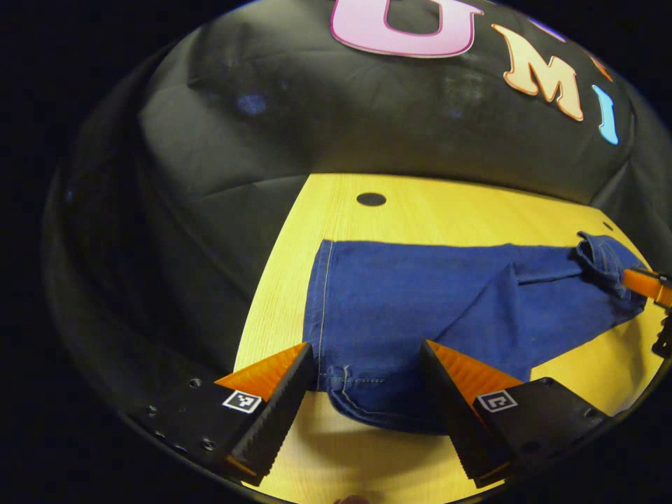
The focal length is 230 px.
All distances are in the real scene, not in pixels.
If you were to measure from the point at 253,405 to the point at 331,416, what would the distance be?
0.334 ft

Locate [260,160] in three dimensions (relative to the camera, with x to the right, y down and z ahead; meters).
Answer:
(-0.182, -0.236, 0.459)

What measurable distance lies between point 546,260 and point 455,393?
0.312 meters

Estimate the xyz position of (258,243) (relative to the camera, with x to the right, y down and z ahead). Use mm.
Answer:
(-229, -29, 632)

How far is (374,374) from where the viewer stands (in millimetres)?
152

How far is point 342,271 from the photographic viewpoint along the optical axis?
0.255m

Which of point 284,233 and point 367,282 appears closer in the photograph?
point 367,282

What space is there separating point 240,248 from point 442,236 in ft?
1.823

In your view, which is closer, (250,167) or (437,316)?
(437,316)

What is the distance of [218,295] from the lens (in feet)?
2.039

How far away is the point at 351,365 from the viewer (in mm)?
162

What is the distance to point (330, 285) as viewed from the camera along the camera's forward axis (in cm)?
23.7

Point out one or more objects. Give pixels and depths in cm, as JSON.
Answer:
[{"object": "hem", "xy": [369, 399], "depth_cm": 13.4}, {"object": "yellow desk", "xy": [411, 203], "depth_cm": 39.3}, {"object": "jeans", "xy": [411, 308], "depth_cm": 20.3}]

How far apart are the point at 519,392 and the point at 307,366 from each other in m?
0.129

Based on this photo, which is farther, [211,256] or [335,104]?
[211,256]

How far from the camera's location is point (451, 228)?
1.063 feet

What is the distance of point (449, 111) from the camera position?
325 millimetres

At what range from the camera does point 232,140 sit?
405mm
